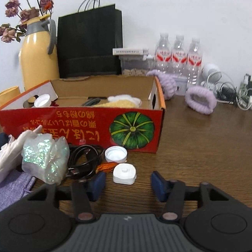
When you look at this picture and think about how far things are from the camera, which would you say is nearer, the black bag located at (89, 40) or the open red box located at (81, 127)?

open red box

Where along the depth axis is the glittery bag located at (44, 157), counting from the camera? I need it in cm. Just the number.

13.7

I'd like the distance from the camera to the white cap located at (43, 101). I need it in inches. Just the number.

11.1

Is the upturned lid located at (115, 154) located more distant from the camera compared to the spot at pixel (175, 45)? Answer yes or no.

no

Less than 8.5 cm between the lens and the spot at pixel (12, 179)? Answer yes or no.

no

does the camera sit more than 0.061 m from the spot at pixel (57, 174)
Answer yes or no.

yes

